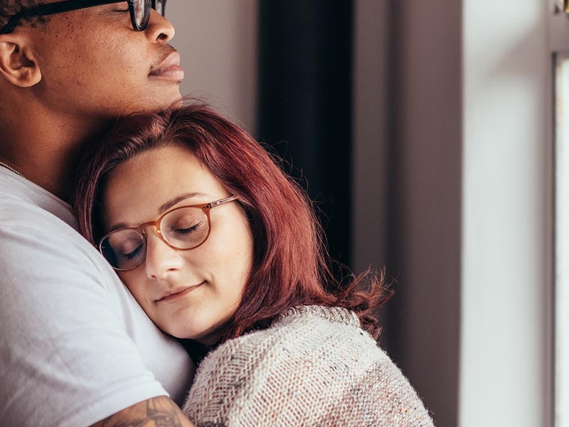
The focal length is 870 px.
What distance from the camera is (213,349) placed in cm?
127

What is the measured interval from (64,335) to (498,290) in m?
1.07

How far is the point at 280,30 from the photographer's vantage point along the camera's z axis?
2.38 m

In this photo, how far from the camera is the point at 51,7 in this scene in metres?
1.45

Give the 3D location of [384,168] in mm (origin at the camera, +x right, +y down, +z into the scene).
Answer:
(276, -123, 2385)

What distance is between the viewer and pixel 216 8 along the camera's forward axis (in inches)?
98.8

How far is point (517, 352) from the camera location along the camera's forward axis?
186cm

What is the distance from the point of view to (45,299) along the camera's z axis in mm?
1076

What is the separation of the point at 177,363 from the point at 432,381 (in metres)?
0.81

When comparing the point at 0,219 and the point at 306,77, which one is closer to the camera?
the point at 0,219

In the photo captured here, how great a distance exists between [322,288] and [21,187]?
1.74ft

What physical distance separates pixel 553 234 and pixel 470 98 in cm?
34

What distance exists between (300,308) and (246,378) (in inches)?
10.9

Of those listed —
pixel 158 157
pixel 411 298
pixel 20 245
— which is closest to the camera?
pixel 20 245

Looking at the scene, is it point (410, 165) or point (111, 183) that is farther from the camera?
point (410, 165)

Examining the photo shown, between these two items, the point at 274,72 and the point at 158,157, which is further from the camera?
the point at 274,72

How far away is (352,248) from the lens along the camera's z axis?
8.14 feet

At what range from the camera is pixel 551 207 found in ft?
6.05

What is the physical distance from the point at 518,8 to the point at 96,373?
1247 millimetres

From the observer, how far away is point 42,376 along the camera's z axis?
1026 millimetres

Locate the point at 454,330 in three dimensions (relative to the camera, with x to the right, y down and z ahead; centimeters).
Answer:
(37, 25, 187)

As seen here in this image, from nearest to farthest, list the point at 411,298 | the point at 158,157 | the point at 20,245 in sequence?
1. the point at 20,245
2. the point at 158,157
3. the point at 411,298

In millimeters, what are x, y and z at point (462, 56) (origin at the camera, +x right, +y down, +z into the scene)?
(377, -330, 1816)
